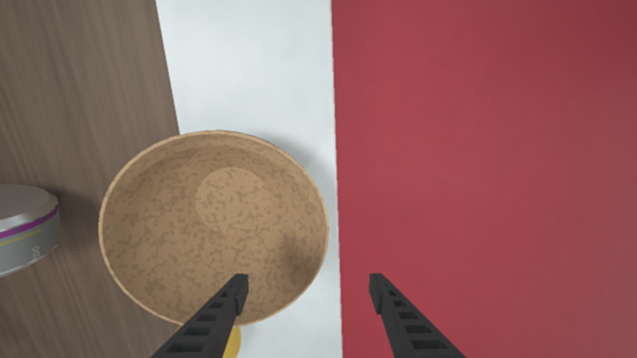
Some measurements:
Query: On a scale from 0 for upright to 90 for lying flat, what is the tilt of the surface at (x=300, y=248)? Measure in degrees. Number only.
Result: 27
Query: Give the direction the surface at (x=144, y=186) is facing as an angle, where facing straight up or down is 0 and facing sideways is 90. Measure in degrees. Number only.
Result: 62
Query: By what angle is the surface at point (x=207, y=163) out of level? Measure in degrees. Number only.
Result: 47
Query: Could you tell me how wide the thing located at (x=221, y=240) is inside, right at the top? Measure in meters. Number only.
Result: 0.13
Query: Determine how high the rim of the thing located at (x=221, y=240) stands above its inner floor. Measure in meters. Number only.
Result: 0.06
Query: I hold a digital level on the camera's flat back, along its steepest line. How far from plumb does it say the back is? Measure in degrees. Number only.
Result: 70
